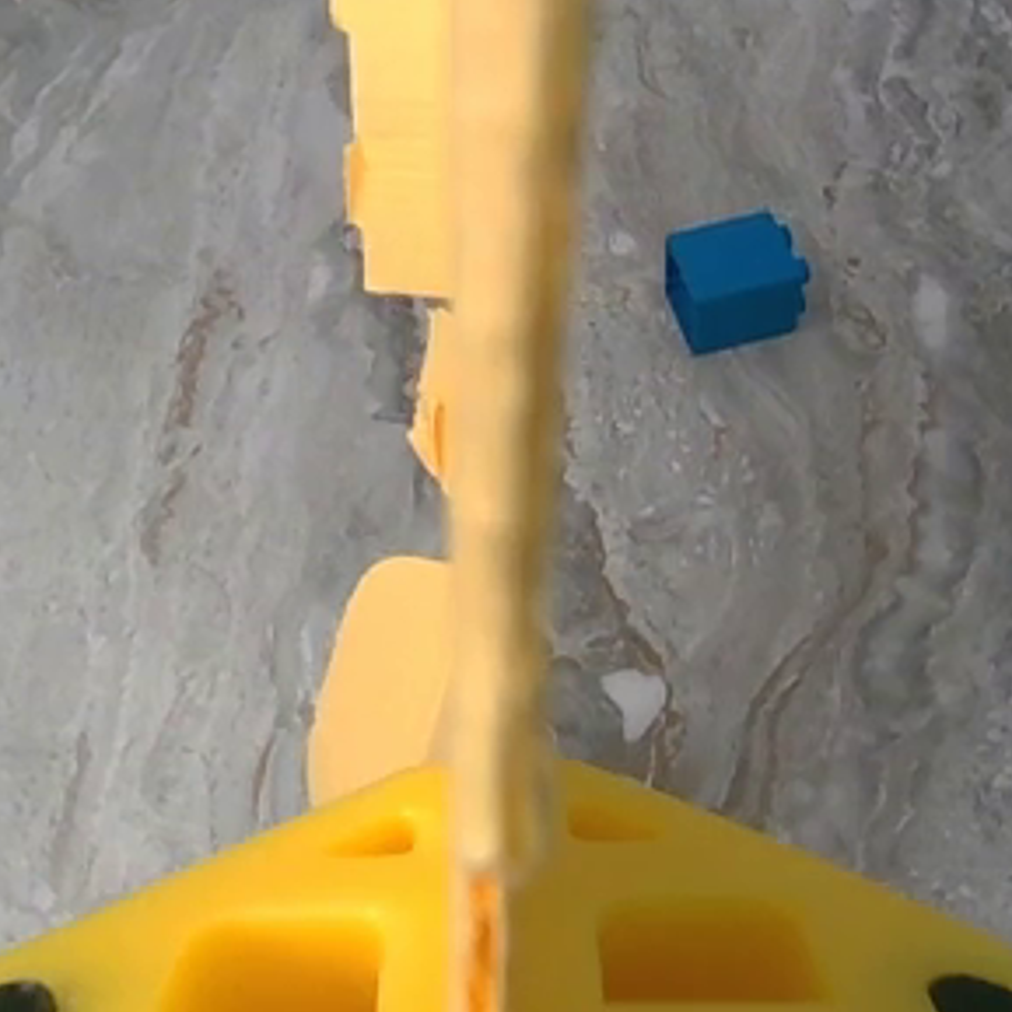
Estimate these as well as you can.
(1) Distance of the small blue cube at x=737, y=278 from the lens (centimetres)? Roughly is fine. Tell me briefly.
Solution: The camera is 46 cm from the small blue cube at x=737, y=278.
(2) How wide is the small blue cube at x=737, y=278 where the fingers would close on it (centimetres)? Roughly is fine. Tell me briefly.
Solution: Just about 5 cm.
